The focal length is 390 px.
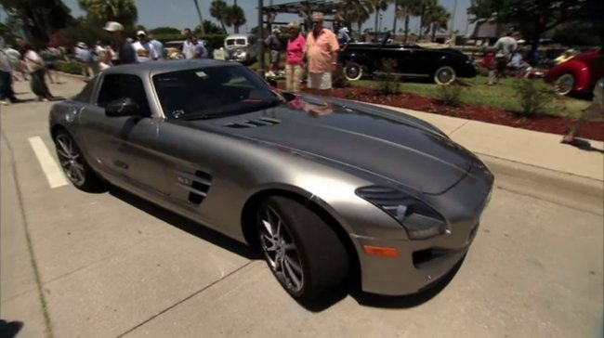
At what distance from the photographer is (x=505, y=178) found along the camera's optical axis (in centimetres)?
425

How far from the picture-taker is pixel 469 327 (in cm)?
211

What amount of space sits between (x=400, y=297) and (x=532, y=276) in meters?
0.96

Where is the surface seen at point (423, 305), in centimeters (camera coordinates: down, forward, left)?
(78, 225, -69)

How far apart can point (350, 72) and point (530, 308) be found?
9578 millimetres

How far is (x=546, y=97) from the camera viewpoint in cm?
611

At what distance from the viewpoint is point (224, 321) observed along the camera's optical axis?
7.17 ft

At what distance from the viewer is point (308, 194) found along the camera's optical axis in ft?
6.66

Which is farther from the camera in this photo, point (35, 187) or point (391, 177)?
point (35, 187)

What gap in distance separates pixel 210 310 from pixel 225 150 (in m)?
0.94

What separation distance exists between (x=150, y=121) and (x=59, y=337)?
1.52 m

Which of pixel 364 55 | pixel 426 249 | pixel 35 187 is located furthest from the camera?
pixel 364 55

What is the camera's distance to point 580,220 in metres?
3.35

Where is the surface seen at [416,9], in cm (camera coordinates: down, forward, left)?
(-3156, 7819, -2273)

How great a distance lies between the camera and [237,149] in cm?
240

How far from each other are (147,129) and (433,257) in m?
2.16

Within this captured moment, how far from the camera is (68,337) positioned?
6.95 feet

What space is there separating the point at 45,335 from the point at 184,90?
73.8 inches

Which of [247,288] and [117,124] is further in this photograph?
[117,124]

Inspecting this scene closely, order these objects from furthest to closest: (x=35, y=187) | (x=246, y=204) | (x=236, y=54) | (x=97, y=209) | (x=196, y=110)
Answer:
(x=236, y=54) > (x=35, y=187) > (x=97, y=209) > (x=196, y=110) > (x=246, y=204)

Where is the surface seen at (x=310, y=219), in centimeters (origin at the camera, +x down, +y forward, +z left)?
(27, 207, -5)

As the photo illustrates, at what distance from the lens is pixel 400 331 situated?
2088 mm
